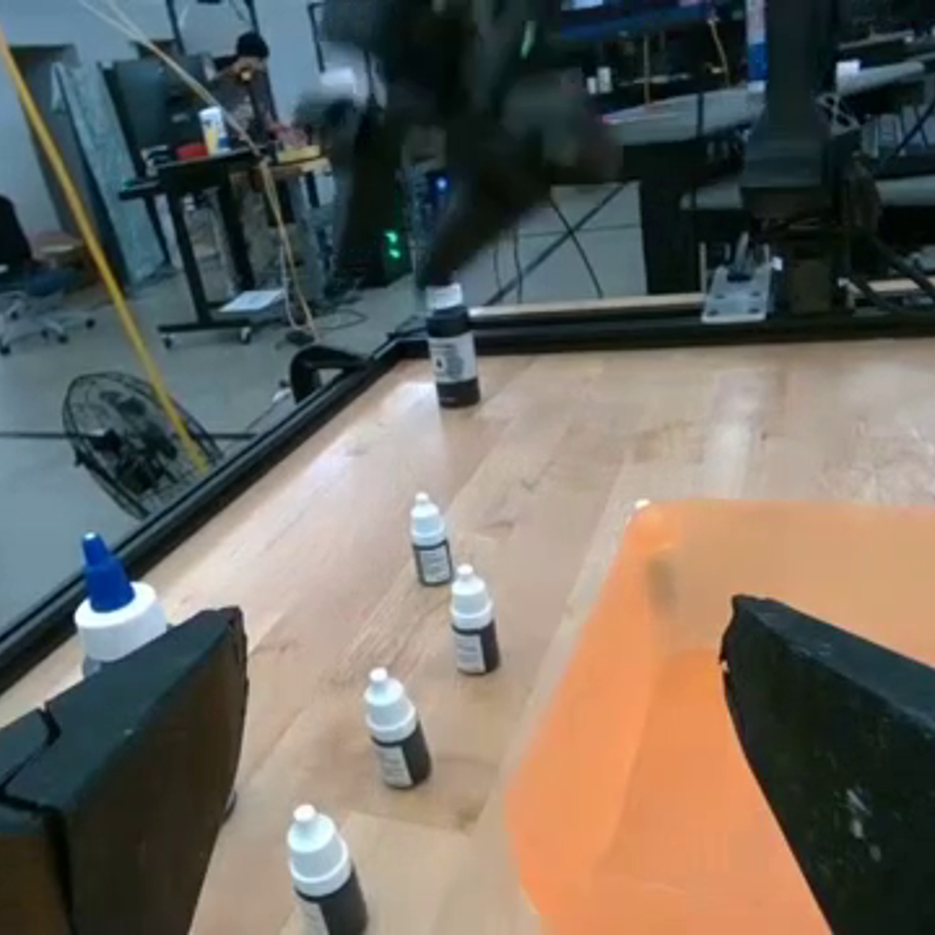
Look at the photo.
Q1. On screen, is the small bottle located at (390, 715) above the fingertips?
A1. No.

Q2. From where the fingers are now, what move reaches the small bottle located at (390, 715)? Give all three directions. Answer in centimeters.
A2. 1.5 cm left, 12.7 cm down and 15.6 cm forward in the gripper frame.

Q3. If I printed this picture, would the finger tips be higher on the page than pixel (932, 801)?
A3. Yes.

